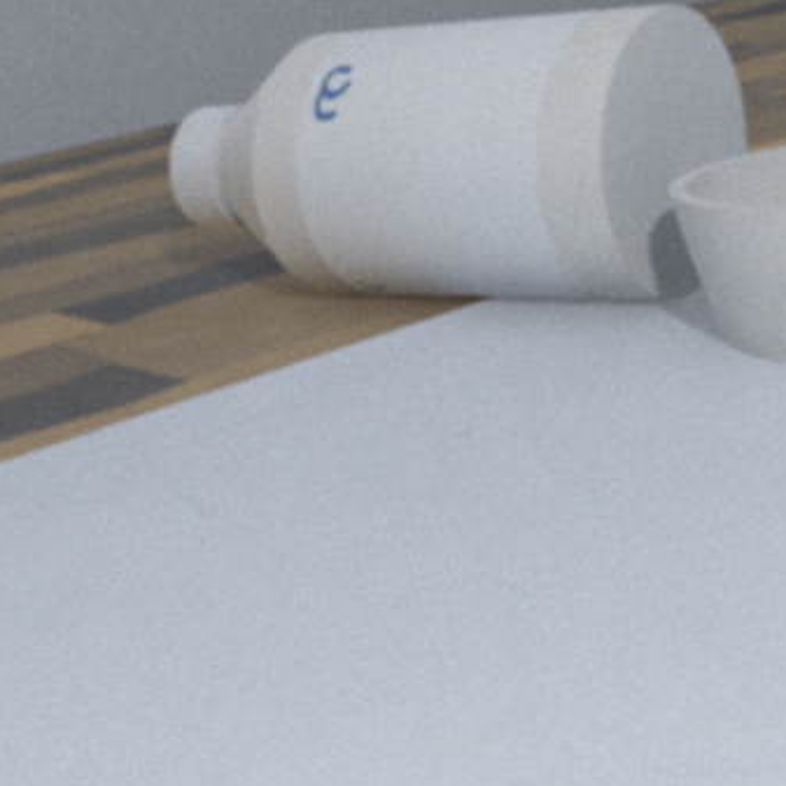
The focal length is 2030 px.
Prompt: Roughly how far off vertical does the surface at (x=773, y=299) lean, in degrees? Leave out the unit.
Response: 17

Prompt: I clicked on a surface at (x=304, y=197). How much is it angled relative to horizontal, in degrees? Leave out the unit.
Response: 87

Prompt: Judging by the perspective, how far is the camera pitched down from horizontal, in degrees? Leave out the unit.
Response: 15

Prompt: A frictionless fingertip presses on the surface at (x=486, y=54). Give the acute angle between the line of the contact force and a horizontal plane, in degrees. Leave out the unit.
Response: 57

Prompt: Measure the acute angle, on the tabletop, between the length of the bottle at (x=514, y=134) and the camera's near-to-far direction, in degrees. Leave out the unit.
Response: 52

